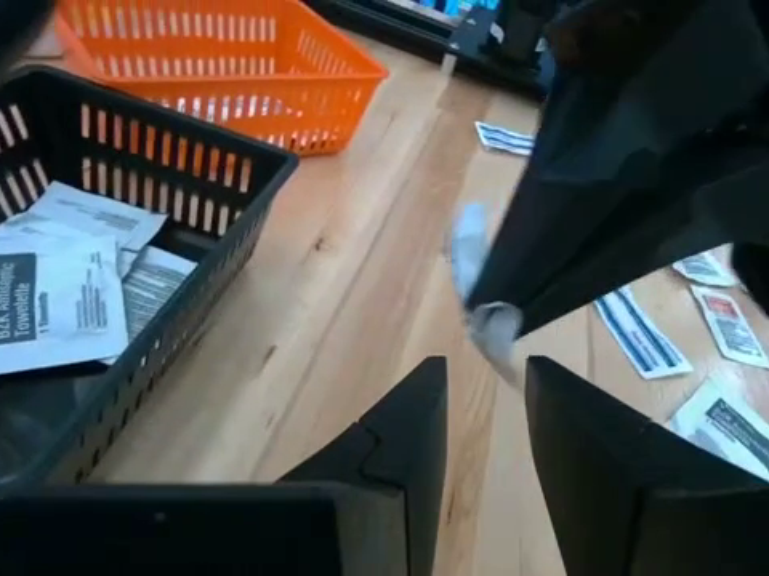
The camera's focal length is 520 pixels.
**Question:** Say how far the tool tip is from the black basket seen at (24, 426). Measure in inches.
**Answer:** 6 in

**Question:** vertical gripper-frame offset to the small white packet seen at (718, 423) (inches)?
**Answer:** 4 in down

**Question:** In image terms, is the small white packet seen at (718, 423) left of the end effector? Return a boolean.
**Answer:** False

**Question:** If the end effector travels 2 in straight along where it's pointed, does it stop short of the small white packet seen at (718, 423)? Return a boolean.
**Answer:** True

